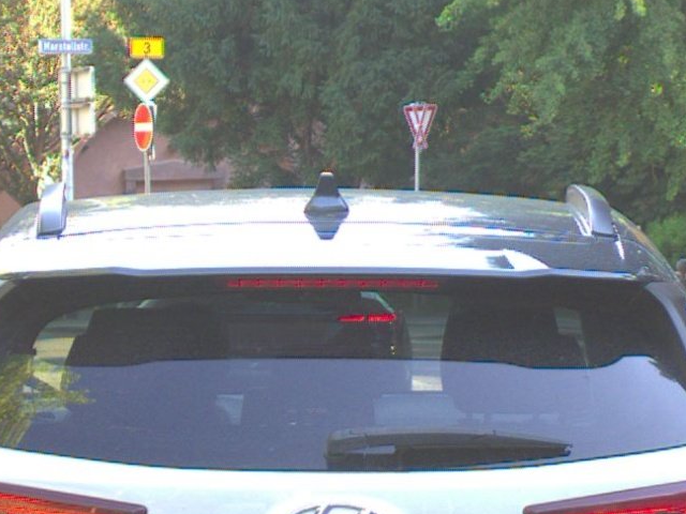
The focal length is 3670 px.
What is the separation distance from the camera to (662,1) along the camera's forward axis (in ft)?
190

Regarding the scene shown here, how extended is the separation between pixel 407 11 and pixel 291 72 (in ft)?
8.53

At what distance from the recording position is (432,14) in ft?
193

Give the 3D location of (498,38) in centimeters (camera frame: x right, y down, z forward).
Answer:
(256, -356, 6017)

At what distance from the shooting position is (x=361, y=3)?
198 feet

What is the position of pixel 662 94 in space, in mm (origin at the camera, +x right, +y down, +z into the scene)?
(5098, -2570, 58609)

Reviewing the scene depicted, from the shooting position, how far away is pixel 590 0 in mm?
57668

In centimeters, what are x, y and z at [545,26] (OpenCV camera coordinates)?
(325, -370, 5913)

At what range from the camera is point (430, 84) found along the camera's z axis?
195ft

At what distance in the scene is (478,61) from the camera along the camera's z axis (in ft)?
195

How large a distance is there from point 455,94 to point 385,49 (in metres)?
1.79

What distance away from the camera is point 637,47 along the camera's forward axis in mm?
61346

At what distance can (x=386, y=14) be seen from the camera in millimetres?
59085

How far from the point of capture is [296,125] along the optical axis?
61392mm
